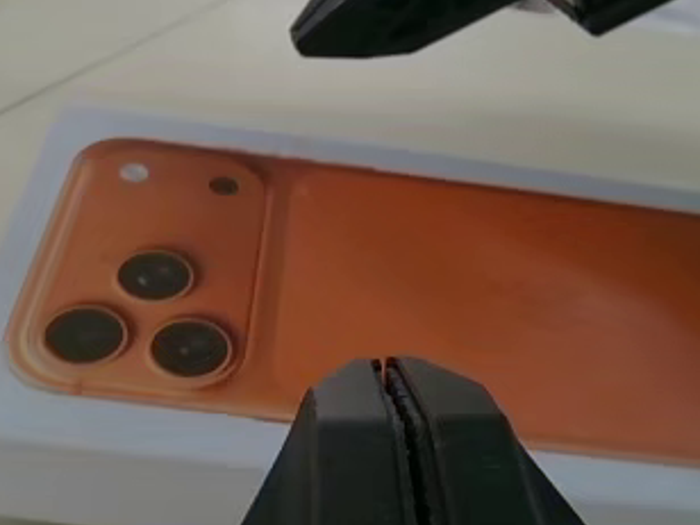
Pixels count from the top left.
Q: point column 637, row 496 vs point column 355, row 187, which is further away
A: point column 355, row 187
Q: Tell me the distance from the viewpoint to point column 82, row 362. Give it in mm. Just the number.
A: 157
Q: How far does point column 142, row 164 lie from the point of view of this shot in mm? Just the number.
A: 205
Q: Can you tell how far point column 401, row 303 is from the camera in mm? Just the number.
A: 176
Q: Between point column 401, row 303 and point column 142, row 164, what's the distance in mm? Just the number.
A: 71
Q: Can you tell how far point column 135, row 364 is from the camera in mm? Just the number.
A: 158
